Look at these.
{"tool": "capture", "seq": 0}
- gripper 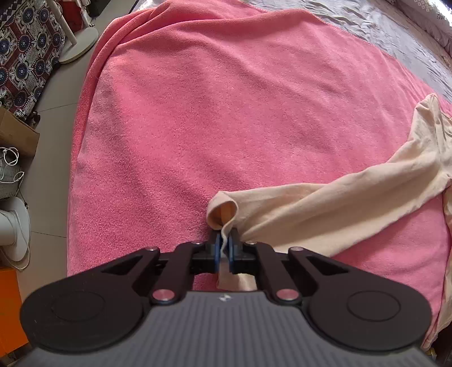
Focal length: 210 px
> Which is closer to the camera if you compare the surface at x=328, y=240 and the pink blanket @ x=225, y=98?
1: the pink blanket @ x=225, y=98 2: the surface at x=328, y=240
2
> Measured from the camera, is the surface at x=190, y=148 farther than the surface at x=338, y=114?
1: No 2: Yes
1
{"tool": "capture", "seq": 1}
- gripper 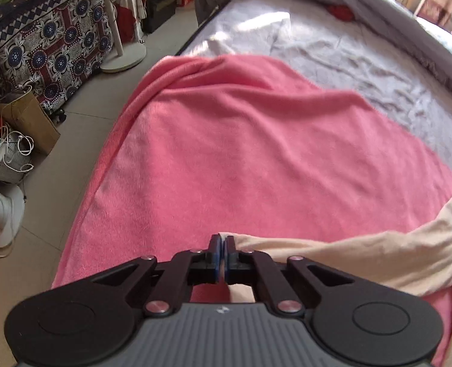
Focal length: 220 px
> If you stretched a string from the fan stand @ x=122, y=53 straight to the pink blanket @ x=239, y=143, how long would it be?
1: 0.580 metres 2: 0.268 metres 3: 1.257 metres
3
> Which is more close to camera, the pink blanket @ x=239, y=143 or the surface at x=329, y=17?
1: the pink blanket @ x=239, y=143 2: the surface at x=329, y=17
1
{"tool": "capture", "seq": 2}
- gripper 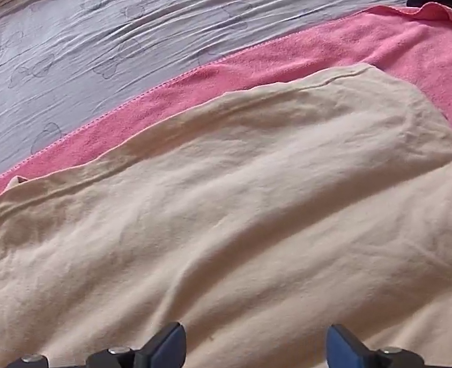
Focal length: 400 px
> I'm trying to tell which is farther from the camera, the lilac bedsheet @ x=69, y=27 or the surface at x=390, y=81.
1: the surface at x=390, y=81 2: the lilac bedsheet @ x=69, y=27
2
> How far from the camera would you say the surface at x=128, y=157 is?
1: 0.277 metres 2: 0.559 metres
1
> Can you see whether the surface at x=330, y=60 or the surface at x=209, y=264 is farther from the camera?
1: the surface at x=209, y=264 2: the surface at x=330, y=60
2
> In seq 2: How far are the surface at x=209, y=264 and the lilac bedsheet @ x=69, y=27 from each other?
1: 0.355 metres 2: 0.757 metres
1
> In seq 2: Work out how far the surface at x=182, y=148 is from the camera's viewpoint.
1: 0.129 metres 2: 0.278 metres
2
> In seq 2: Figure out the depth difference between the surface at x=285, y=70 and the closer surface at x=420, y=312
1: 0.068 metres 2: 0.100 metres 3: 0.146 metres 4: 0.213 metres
3
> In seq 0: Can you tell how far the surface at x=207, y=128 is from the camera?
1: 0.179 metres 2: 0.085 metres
1
